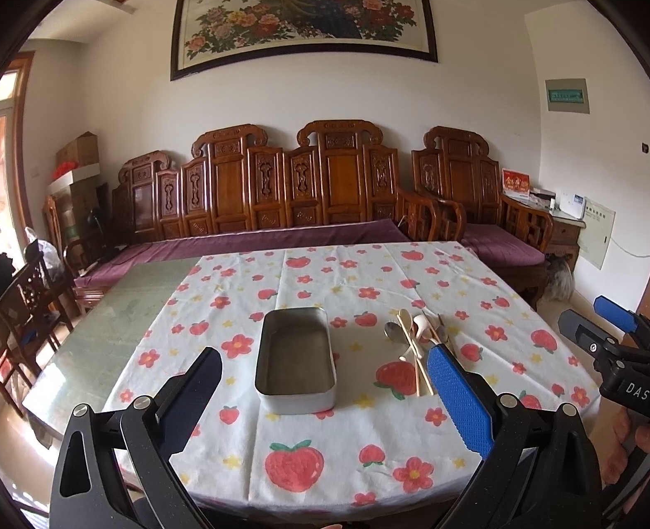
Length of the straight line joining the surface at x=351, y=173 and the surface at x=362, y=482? roughly 1.48 m
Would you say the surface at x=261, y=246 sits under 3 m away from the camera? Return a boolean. true
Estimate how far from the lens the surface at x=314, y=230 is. roughly 1.41 m
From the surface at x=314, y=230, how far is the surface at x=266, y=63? roughly 1.15 m
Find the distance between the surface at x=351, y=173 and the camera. roughly 1.46 m
